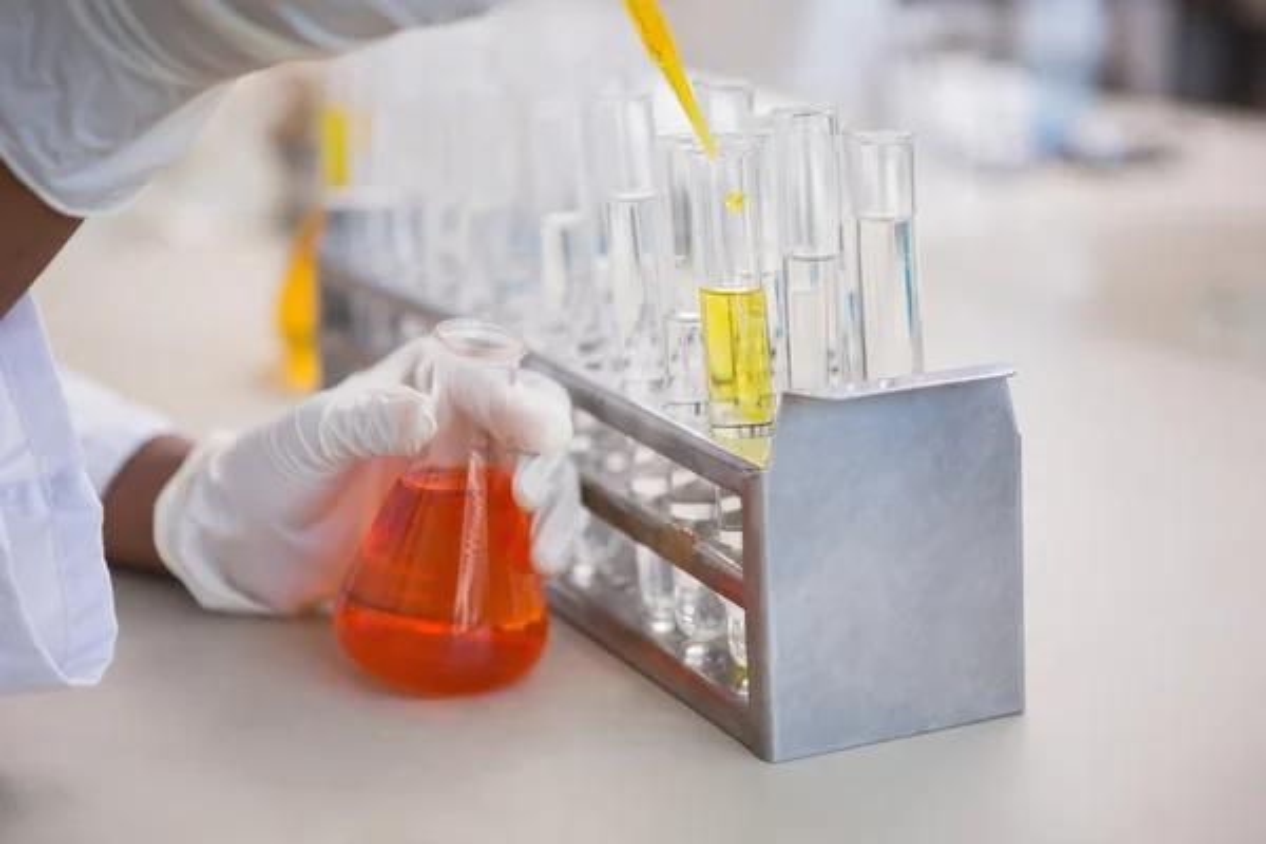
depth of the white latex glove at 344,475
A rough figure will do. -> 80 cm
Give an estimate of the distance between the erlenmeyer flask at 448,551 and the test tube with yellow liquid at 733,298. A rough figure will do. -> 11 cm
What's the depth of the erlenmeyer flask in this frame? A rough figure will do. -> 75 cm
Check if the glass test tube at 572,288 is closer to camera than the spot at pixel 26,444. -> No
How far away does the spot at pixel 980,522 sit from the point where this was shot? A rough figure will do. -> 73 cm
Which is nearer in depth, the spot at pixel 477,250 or the test tube with yellow liquid at 733,298? -> The test tube with yellow liquid at 733,298
